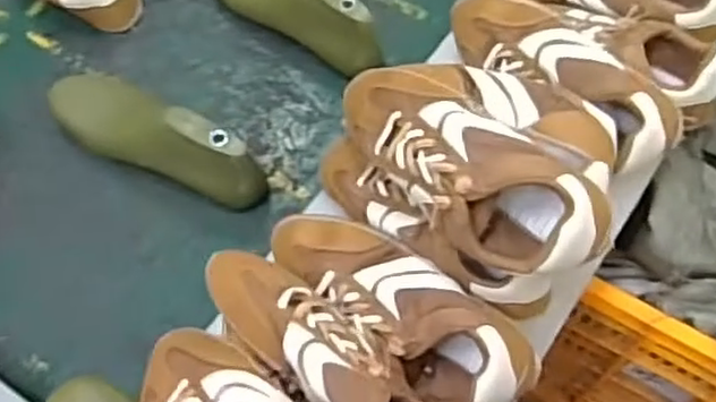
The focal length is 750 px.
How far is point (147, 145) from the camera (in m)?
0.681
